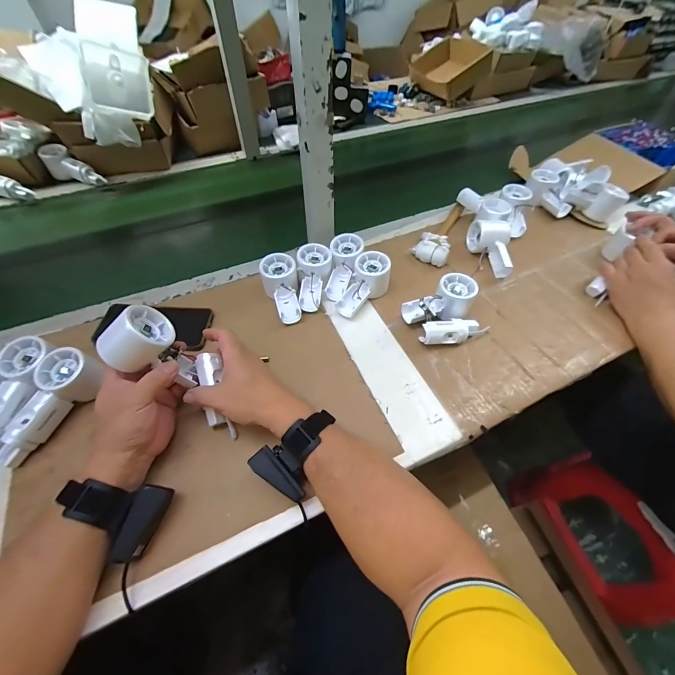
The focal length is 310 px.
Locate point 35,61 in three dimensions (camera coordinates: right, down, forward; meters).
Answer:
(-0.645, -0.589, 0.670)

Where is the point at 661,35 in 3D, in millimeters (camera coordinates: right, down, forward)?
(1413, -1316, 1368)

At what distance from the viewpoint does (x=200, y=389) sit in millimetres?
380

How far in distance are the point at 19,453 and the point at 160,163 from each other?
0.738 meters

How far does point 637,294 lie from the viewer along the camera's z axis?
1.629ft

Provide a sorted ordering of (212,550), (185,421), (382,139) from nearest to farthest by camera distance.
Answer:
(212,550) → (185,421) → (382,139)

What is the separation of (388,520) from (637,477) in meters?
0.638

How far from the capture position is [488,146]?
127.5cm

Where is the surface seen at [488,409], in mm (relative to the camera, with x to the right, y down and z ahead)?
(204, 98, 424)

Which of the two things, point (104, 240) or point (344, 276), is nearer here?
point (344, 276)

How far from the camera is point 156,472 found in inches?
14.63

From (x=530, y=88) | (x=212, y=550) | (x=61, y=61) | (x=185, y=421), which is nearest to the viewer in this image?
(x=212, y=550)

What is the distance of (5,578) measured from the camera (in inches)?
10.42

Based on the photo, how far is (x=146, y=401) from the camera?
34.2cm

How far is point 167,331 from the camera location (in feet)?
1.227

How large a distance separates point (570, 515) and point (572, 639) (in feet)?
2.140

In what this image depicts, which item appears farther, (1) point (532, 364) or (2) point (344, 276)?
(2) point (344, 276)

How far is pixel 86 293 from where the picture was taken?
869mm

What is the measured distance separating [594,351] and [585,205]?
14.75 inches

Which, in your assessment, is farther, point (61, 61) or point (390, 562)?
point (61, 61)

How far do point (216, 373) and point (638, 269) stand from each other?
660 mm

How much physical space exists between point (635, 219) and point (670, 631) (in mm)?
1105

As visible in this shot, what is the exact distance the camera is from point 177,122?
0.892 metres
